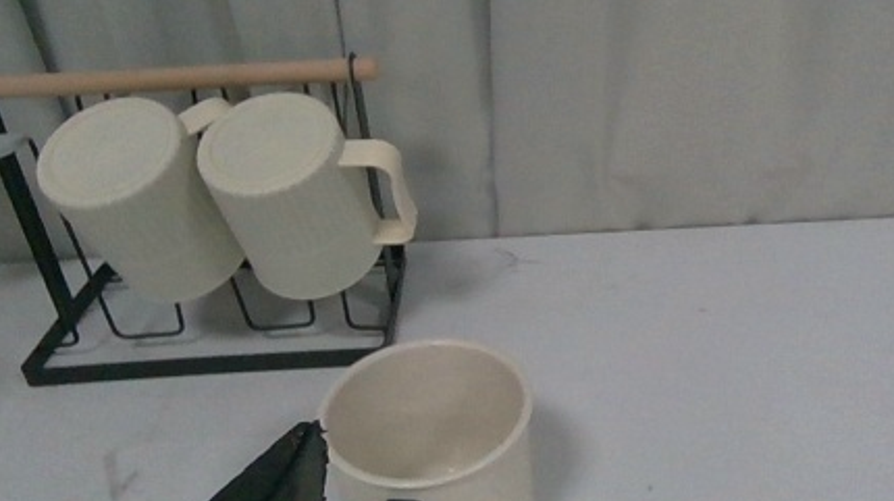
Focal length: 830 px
The lateral correction needed for the cup seen at [425, 423] is to the left.
Measured along the approach axis, the fingertips are short of the cup seen at [425, 423] by 0.247 m.
